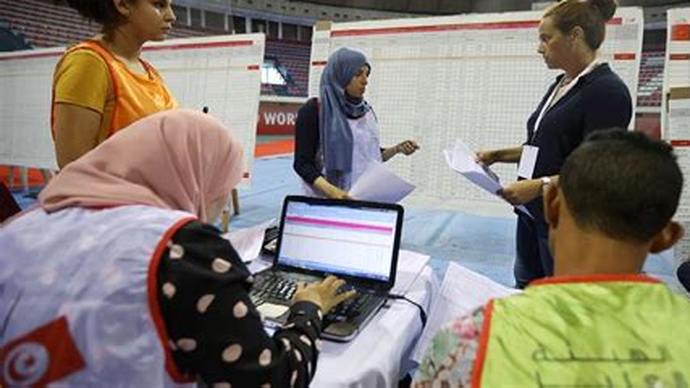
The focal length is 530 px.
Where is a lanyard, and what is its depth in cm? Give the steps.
Location: (561, 94)
Endpoints: (530, 141), (593, 60)
Apparent span = √((593 − 530)² + (141 − 60)²) = 103 px
Real span ≈ 41.1 cm
Distance = focal length × real span ÷ apparent span = 530 × 41.1 ÷ 103 = 211.5 cm
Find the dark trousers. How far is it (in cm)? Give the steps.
Location: (532, 251)
Endpoints: (525, 286), (530, 219)
Apparent span = √((530 − 525)² + (286 − 219)²) = 67 px
Real span ≈ 29.5 cm
Distance = focal length × real span ÷ apparent span = 530 × 29.5 ÷ 67 = 233.4 cm
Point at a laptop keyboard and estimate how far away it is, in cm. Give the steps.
Location: (290, 288)
Endpoints: (252, 286), (362, 307)
Apparent span = √((362 − 252)² + (307 − 286)²) = 112 px
Real span ≈ 33.6 cm
Distance = focal length × real span ÷ apparent span = 530 × 33.6 ÷ 112 = 159.0 cm
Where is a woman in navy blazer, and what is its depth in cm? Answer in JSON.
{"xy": [561, 120], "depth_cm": 197.6}
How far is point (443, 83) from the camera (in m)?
3.157
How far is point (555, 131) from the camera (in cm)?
199.3
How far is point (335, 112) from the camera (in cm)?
256.0
